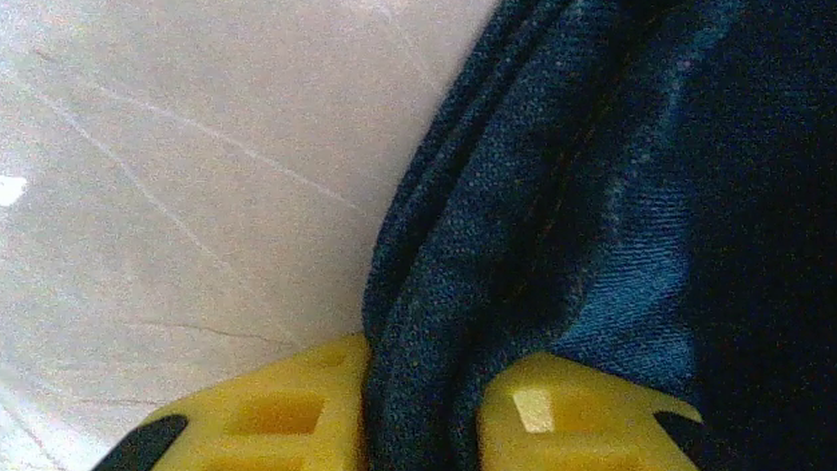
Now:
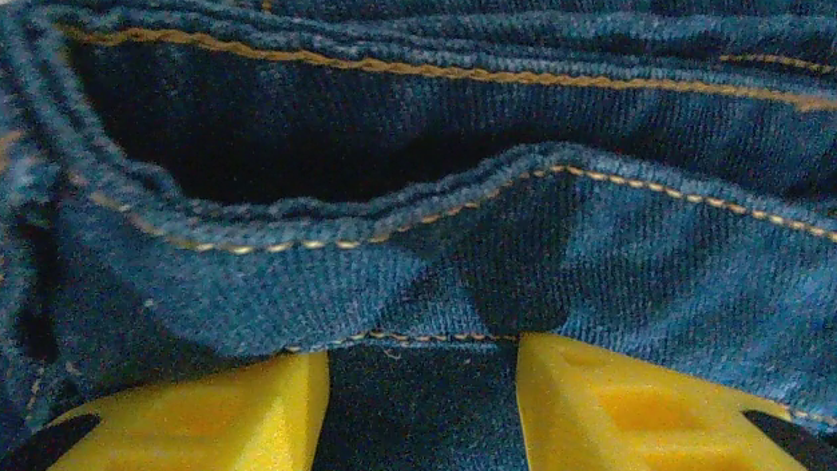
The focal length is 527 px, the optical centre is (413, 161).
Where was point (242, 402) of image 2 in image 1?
on the gripper
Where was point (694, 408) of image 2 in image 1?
on the gripper
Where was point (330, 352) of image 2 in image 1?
moved
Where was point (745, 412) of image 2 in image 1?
on the gripper
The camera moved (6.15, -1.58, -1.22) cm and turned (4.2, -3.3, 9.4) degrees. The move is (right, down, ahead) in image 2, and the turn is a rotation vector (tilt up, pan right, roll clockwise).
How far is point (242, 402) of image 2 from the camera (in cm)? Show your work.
Same point in image 1: it moves with the camera, so can't triangulate
Estimated depth ≈ 6.7 cm
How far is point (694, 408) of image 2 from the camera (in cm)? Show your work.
Same point in image 1: it moves with the camera, so can't triangulate
Estimated depth ≈ 6.4 cm
